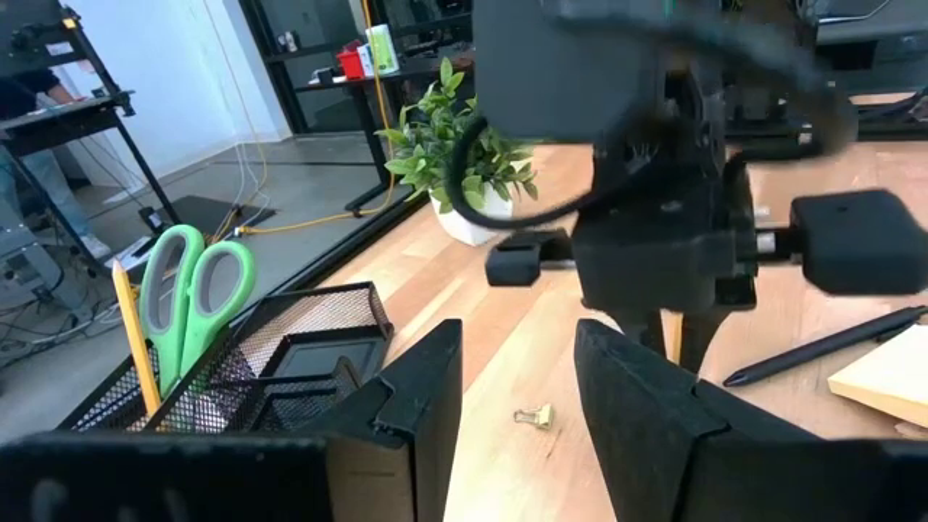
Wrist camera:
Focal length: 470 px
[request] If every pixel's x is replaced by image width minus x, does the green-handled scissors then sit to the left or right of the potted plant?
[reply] right
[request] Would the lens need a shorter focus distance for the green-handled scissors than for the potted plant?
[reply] yes
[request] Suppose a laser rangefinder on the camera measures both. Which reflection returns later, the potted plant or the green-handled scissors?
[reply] the potted plant
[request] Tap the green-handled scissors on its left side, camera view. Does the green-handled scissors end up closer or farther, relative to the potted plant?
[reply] closer
